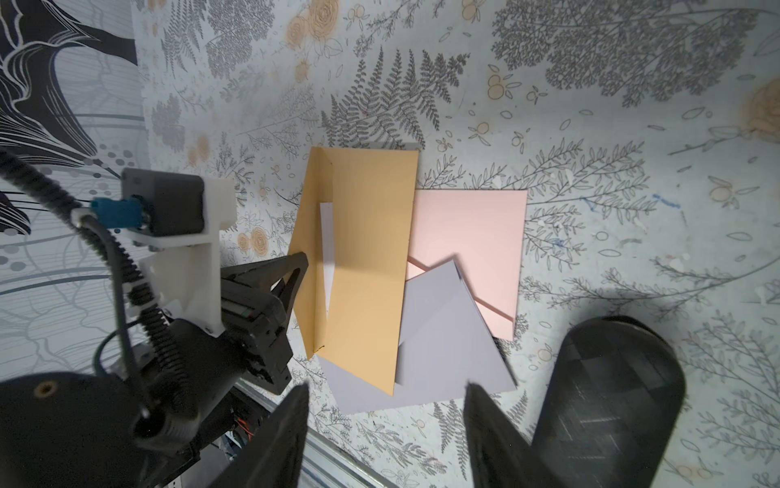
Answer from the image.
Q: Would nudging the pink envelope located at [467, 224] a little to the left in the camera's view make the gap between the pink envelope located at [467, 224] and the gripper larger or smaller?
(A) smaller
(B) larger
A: A
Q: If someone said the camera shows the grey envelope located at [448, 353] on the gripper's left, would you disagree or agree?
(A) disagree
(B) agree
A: A
